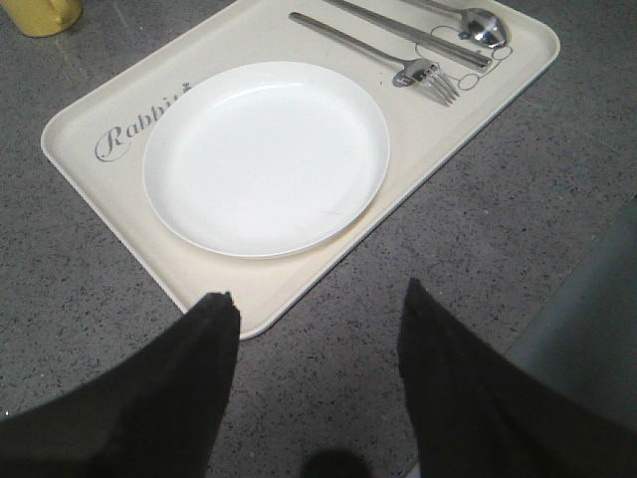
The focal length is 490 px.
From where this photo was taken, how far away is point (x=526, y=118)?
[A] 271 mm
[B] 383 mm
B
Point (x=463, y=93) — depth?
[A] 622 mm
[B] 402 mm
B
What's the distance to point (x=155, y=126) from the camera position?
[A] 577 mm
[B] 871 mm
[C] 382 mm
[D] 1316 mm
C
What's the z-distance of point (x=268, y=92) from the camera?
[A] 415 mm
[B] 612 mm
A
